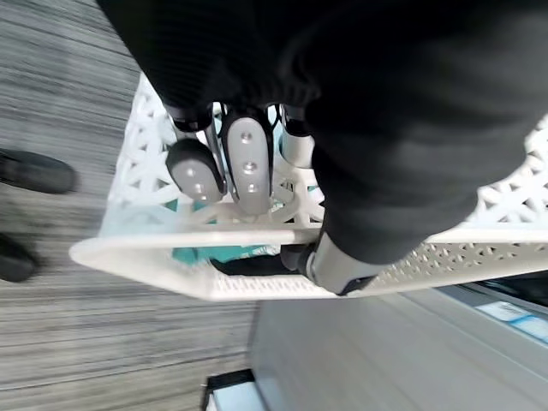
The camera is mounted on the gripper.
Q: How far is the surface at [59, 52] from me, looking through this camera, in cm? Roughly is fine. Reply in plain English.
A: From the viewpoint of this photo, the surface at [59, 52] is 44 cm away.
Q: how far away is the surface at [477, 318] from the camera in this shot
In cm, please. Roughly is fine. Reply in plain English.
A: From the lens, the surface at [477, 318] is about 28 cm away.
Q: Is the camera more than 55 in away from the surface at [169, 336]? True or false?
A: false
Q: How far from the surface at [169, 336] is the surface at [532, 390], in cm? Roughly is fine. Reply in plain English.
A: The surface at [532, 390] and the surface at [169, 336] sit about 84 cm from each other.
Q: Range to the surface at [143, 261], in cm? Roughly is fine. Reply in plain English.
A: The surface at [143, 261] has a depth from the camera of 17 cm.
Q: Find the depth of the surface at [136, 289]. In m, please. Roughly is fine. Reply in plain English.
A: The surface at [136, 289] appears at a camera distance of 0.70 m.
